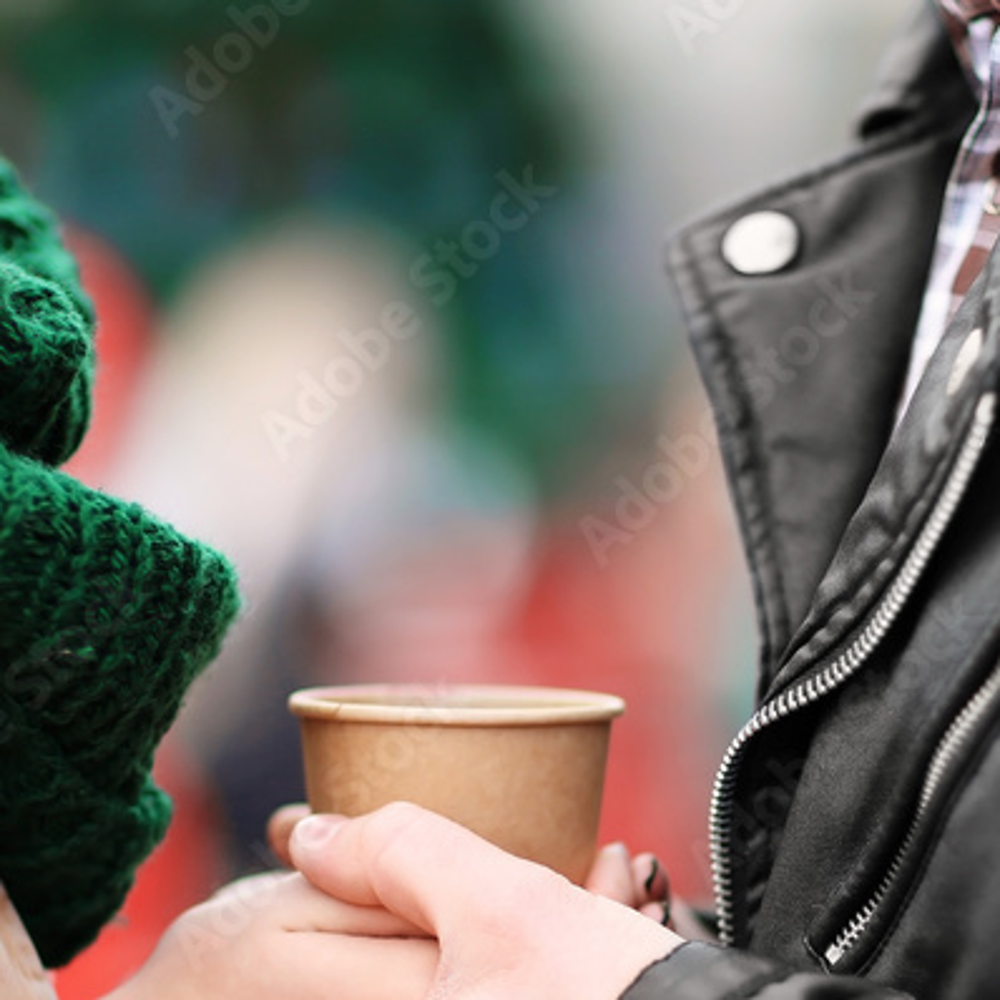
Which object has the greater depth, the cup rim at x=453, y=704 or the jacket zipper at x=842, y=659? cup rim
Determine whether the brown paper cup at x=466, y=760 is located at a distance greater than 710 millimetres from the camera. nope
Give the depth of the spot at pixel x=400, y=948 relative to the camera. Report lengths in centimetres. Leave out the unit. 55
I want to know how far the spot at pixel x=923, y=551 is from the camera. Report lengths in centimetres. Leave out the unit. 49
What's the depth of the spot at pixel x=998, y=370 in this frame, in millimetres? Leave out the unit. 479
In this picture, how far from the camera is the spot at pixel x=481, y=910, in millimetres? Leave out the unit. 516
